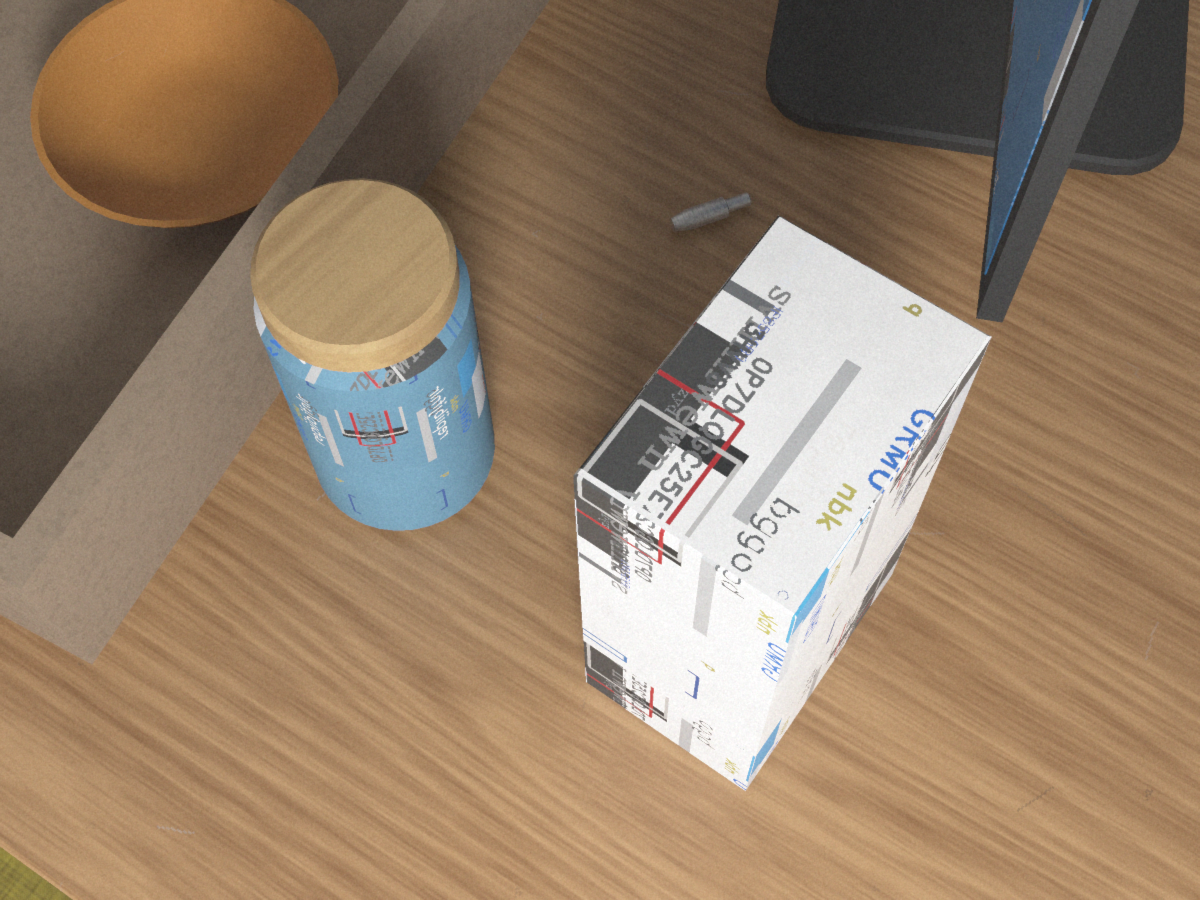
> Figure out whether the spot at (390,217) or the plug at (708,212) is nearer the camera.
spot at (390,217)
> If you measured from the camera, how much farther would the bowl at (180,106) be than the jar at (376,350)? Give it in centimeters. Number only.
19.4
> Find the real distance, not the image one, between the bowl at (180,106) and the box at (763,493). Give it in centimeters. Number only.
37.0
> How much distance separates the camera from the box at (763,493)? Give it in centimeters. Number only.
40.6
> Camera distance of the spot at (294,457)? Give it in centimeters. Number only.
60.5
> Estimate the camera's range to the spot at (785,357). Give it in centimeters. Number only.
42.2
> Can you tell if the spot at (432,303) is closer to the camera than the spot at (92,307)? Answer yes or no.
yes
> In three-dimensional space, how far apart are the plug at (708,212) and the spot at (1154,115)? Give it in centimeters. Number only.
18.7
